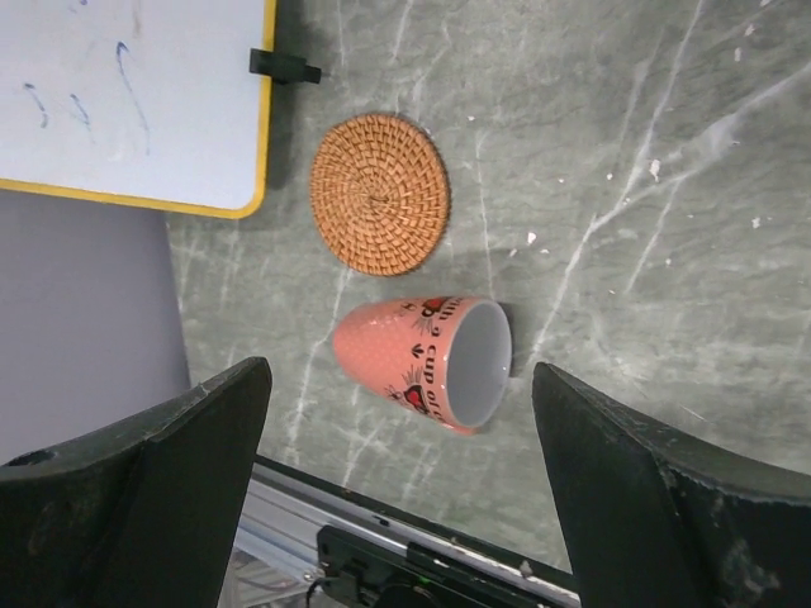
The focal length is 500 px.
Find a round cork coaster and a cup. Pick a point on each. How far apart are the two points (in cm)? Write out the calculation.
Round cork coaster: pixel (378, 183), depth: about 29.8 cm
Cup: pixel (435, 355), depth: about 23.6 cm
Difference across the image: about 10.2 cm
Depth difference = 29.8 - 23.6 = 6.2 cm
Total distance = sqrt(difference across the image^2 + depth difference^2) = sqrt(10.2^2 + 6.2^2) = 11.9 cm
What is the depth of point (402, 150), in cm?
28.4
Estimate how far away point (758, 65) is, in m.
0.201
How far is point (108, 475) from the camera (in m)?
0.069
